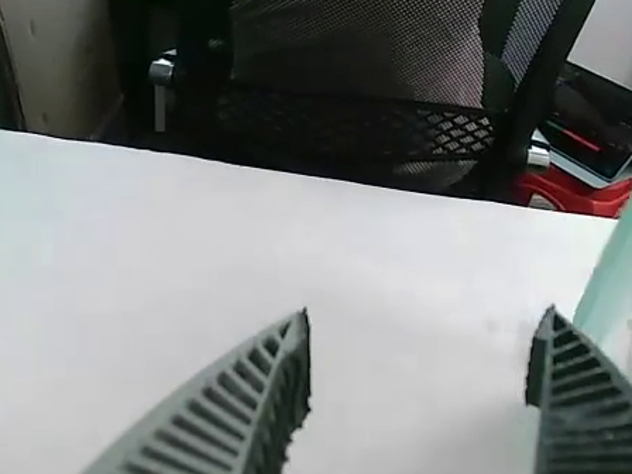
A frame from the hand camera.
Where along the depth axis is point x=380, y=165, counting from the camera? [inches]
29.7 inches
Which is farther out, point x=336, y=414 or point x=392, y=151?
point x=392, y=151
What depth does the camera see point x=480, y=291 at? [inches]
15.4 inches
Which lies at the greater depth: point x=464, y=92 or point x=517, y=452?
point x=464, y=92
